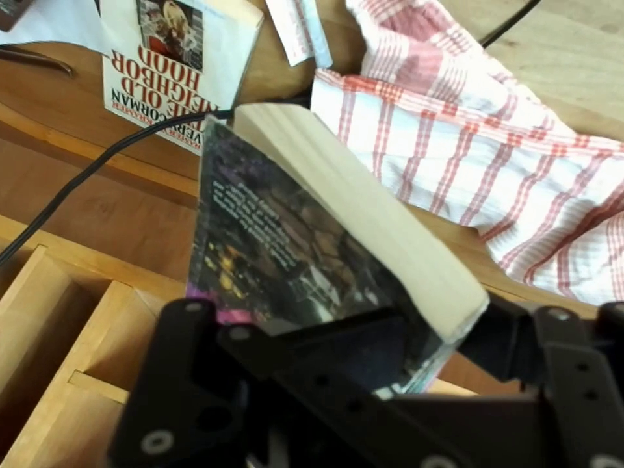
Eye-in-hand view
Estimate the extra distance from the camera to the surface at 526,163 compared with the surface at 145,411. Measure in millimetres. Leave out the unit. 241
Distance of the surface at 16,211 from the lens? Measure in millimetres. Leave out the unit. 556
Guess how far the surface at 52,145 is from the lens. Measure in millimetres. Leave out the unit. 560
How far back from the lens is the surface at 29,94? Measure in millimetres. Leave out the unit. 508
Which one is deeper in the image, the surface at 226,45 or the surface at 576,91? surface at 226,45
